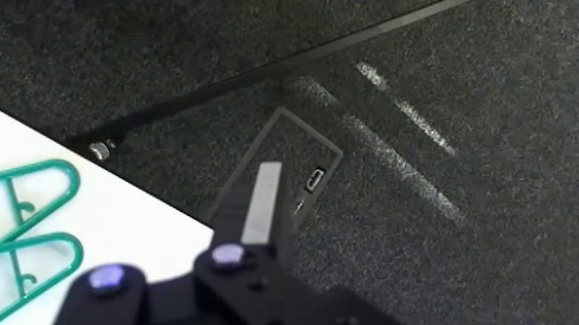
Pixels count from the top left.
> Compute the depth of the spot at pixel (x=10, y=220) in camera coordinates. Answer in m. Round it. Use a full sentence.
From where the picture was taken, the spot at pixel (x=10, y=220) is about 0.68 m away.
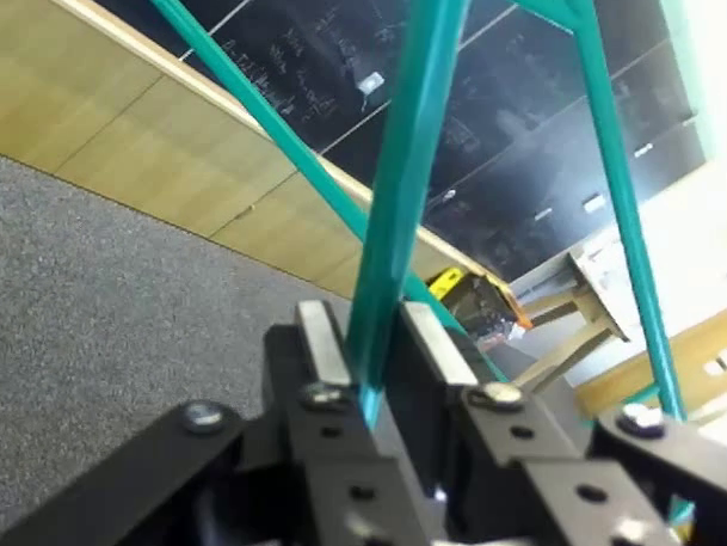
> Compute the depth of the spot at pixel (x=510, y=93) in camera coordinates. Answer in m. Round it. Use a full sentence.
From where the picture was taken, the spot at pixel (x=510, y=93) is about 4.16 m away.
